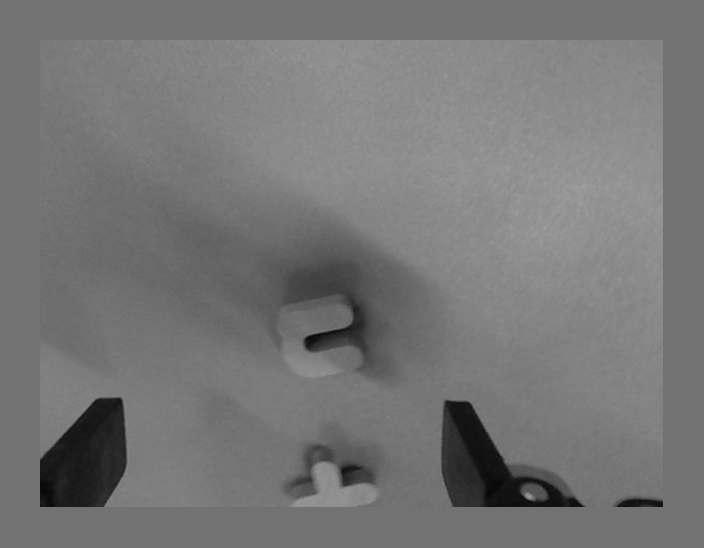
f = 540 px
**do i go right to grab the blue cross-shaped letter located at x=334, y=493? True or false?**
True

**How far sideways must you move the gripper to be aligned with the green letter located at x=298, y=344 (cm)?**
Right 0.4 centimeters

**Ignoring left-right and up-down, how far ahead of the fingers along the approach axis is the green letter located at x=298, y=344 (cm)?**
0.7 centimeters

